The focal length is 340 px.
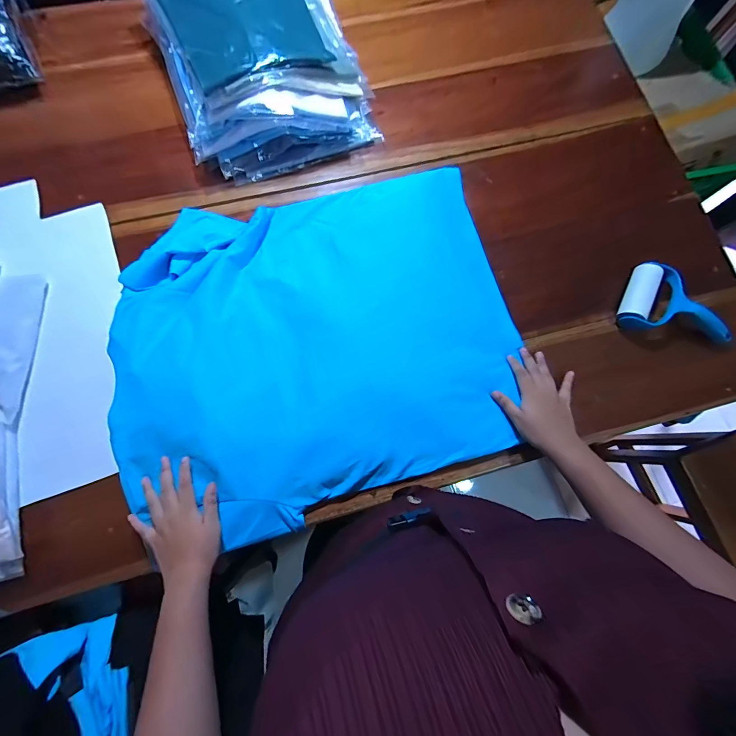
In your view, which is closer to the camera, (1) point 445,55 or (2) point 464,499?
(2) point 464,499

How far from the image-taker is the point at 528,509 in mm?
1114

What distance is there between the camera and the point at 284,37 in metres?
0.551

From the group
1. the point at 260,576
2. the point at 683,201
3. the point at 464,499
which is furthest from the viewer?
the point at 260,576

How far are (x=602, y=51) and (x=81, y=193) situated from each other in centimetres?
105.8

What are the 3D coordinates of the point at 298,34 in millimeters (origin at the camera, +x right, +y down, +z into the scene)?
(-116, -560, 568)

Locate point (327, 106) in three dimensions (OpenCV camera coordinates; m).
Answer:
(-0.072, -0.460, 0.595)

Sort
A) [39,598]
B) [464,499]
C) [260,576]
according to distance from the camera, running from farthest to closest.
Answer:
[260,576], [39,598], [464,499]

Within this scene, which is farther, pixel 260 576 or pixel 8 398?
pixel 260 576

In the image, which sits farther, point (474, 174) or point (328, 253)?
point (474, 174)

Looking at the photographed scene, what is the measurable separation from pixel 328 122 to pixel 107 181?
413 millimetres

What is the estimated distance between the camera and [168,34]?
0.575 metres

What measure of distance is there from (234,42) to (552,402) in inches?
29.47

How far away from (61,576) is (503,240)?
1.068m

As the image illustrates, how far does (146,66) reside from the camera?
0.680 metres

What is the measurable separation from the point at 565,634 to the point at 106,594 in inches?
26.08

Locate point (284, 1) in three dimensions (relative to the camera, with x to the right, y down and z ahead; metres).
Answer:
(-0.144, -0.629, 0.580)

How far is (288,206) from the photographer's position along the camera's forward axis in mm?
605

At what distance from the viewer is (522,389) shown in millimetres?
537

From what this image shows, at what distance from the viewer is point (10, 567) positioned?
17.93 inches

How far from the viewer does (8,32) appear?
589 mm

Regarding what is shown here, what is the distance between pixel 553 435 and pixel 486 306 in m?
0.235

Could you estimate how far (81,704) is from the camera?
16.79 inches
